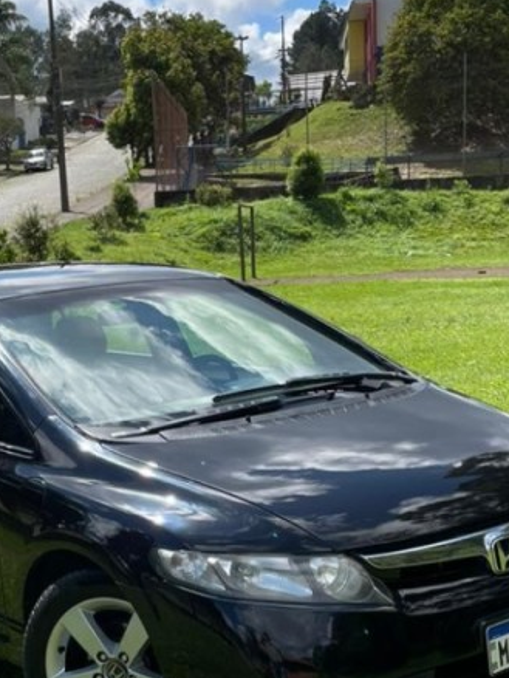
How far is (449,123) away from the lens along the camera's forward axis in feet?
193

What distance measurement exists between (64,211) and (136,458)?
4514 centimetres

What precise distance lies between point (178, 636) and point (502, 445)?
4.29 feet

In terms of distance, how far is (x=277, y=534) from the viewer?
355cm

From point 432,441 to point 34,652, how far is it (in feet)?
4.71

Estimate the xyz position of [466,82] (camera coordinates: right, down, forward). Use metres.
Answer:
(8.89, -10.65, 56.62)

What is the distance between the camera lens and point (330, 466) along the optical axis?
3.91m

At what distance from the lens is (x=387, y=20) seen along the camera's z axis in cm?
7267

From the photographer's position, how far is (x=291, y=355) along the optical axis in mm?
5036

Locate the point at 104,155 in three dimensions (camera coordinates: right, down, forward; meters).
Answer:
(-9.27, -11.15, 80.75)

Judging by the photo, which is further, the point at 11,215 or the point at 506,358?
the point at 11,215

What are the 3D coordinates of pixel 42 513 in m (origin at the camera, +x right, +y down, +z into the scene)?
(-0.67, 0.55, 4.01)

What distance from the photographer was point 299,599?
11.3 ft

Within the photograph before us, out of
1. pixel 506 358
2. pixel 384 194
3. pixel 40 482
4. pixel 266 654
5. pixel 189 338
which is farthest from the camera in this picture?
pixel 384 194

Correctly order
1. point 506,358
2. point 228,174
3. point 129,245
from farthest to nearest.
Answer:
1. point 228,174
2. point 129,245
3. point 506,358

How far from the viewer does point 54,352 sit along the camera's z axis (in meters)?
4.64

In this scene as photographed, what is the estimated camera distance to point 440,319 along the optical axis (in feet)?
56.5

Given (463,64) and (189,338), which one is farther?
(463,64)

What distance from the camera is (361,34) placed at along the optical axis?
7615cm

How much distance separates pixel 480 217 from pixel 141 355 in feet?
118

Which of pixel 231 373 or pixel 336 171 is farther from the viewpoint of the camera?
pixel 336 171

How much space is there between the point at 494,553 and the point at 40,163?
72384 mm

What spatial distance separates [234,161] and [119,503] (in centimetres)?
5254
